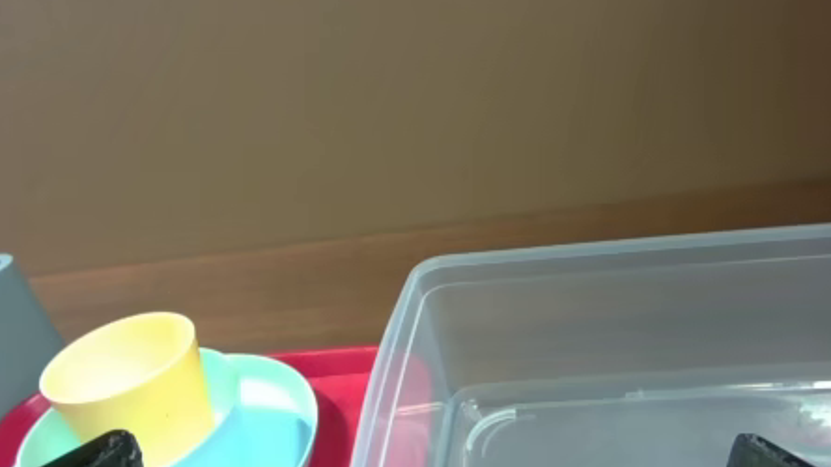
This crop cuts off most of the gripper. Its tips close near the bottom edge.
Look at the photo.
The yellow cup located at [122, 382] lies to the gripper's left.
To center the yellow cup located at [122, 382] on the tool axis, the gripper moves 0.16 m to the left and 0.13 m down.
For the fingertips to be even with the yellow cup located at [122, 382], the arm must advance 0.18 m.
